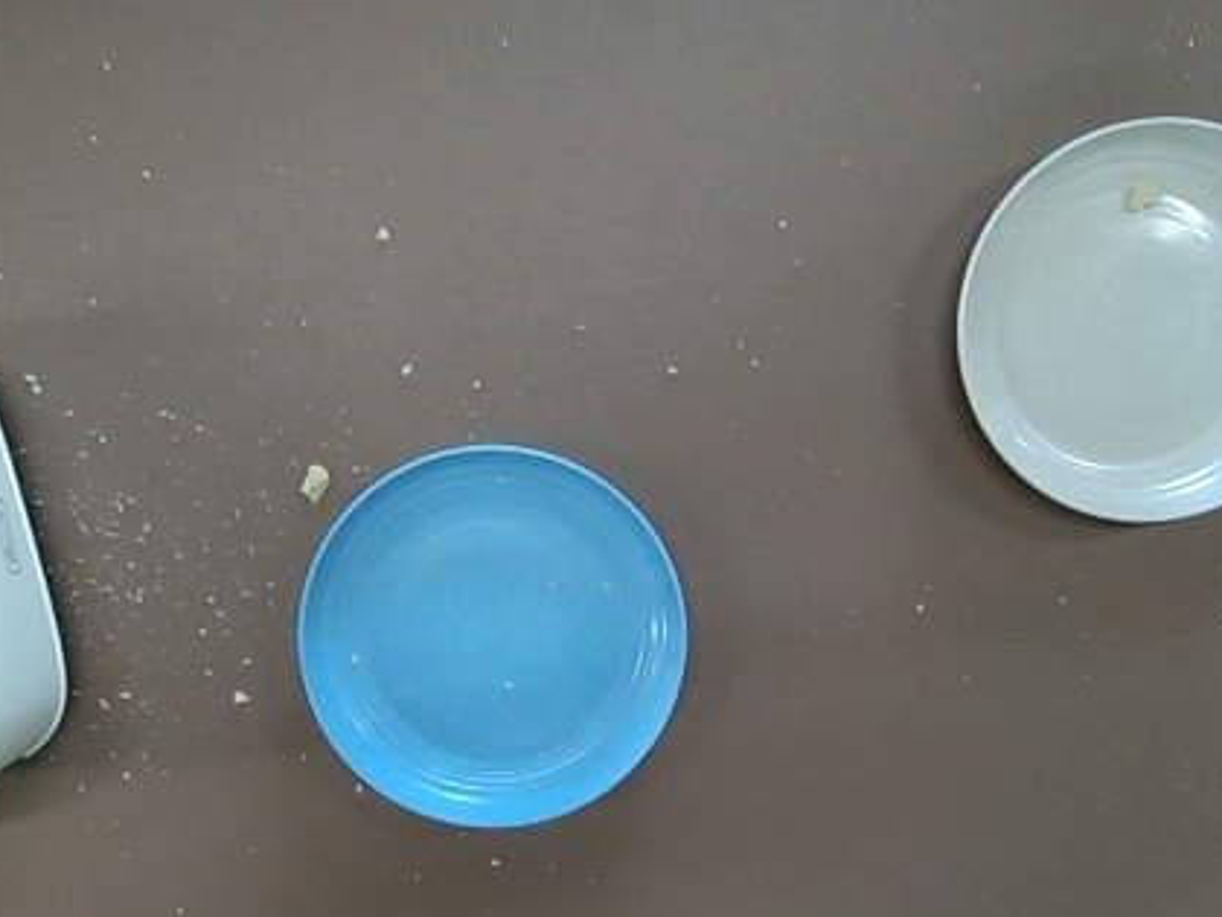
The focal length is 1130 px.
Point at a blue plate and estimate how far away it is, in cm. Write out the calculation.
Location: (496, 609)
Edge pixels: (301, 636), (685, 636)
Size in the image = 685 − 301 = 384 px
Real size ≈ 19.6 cm
Distance = focal length × real size / size in the image = 1130 × 19.6 / 384 = 57.7 cm
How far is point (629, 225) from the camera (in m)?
0.571
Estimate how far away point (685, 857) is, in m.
0.609
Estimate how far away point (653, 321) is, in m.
0.577
